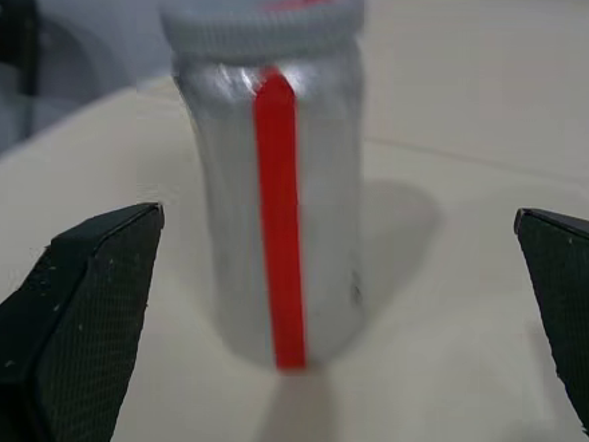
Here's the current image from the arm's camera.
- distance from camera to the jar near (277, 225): 5.6 in.
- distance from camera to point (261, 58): 4.9 in.
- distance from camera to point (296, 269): 6.0 in.
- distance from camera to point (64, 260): 2.9 in.
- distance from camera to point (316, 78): 5.0 in.
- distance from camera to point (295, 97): 5.0 in.
